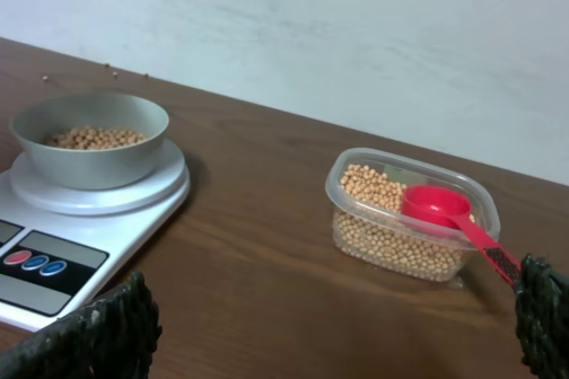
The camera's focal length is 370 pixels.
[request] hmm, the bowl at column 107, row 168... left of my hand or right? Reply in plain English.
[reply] Left, as far as I can tell.
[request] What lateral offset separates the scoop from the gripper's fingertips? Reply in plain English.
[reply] Just about 10.3 centimetres to the right.
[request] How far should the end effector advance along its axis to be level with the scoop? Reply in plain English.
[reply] 23.9 centimetres.
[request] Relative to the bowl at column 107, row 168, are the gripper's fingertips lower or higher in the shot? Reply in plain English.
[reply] In the shot, the gripper's fingertips appear lower than the bowl at column 107, row 168.
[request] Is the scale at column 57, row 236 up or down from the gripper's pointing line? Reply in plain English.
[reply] To aim directly at the scale at column 57, row 236, the end effector must shift, in its own frame, down.
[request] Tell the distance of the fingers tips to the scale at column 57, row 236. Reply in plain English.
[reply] 27.6 centimetres.
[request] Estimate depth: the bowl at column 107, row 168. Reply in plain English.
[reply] The camera is 29.0 centimetres from the bowl at column 107, row 168.
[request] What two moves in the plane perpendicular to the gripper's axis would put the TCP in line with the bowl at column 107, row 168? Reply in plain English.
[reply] The sideways and vertical offset from the gripper's axis to the bowl at column 107, row 168 is 17.5 centimetres to the left and 4.5 centimetres down.
